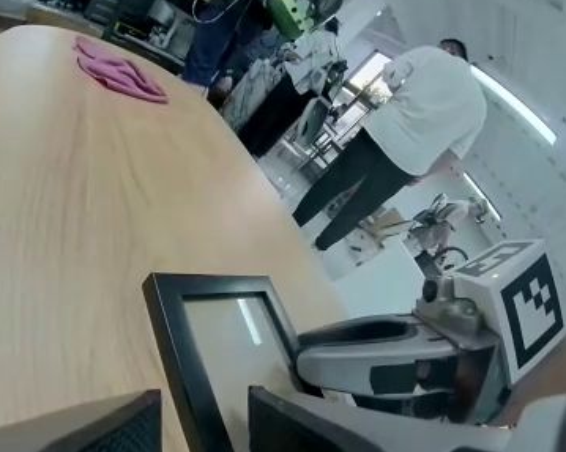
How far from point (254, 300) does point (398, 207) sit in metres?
7.539

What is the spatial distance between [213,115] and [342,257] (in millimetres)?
2338

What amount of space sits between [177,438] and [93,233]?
125 mm

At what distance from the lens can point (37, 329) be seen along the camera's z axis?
0.057 metres

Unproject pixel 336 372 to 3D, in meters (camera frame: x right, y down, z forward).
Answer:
(0.038, 0.087, 0.134)

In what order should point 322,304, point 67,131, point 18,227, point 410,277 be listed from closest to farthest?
1. point 18,227
2. point 67,131
3. point 322,304
4. point 410,277

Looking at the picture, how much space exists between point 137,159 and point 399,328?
0.879ft

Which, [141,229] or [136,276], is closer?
[136,276]

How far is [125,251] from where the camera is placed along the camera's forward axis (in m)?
0.123

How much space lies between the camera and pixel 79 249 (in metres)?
0.098

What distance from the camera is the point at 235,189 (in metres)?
0.321

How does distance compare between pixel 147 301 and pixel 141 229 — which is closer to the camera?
pixel 147 301

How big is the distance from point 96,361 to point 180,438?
55 mm

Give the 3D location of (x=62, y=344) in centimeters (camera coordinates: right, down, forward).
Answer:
(-9.1, 4.8, 6.3)

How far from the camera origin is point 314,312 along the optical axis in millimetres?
262

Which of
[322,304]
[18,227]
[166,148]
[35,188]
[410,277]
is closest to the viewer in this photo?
[18,227]

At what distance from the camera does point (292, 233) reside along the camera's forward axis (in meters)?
0.373

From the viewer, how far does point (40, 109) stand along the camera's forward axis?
139 millimetres

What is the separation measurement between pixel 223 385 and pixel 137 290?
0.241 ft

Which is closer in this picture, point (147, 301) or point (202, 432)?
point (202, 432)

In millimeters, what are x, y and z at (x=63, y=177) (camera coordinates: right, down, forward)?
(-143, -42, 119)

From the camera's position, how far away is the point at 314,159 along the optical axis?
4.162 meters

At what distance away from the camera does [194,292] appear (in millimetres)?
133
